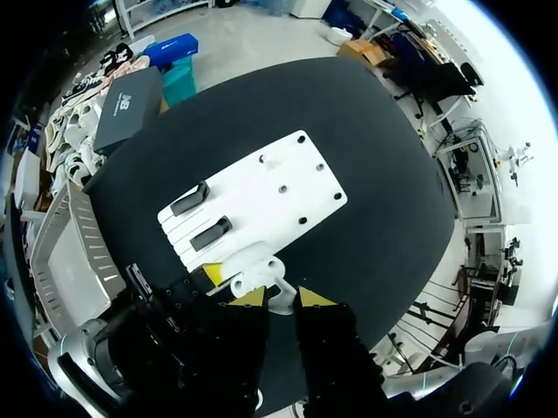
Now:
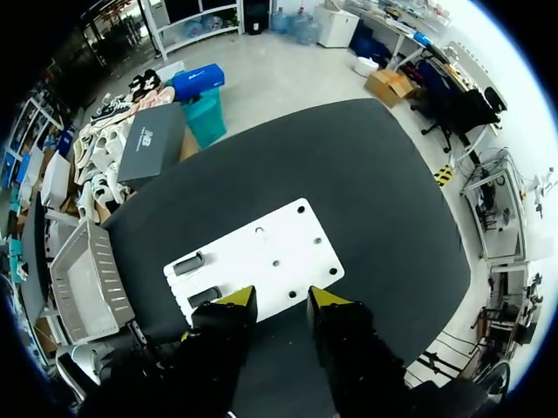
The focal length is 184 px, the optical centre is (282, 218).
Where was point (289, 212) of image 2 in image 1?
[290, 142]
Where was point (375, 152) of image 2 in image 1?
[360, 99]
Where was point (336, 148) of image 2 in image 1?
[325, 92]
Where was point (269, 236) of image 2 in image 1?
[273, 165]
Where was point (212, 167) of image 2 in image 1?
[207, 107]
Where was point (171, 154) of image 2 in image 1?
[151, 113]
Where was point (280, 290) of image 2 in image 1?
[290, 217]
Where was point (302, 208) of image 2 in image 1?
[303, 138]
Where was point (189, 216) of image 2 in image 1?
[185, 154]
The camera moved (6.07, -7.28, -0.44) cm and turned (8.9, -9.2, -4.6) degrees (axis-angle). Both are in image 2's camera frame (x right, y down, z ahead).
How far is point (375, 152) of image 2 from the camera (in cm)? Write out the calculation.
Match in image 1: (360, 99)
Lens distortion: too large to triangulate
Depth ≈ 37.1 cm
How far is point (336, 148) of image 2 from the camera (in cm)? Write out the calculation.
Match in image 1: (325, 92)
Lens distortion: too large to triangulate
Depth ≈ 36.3 cm
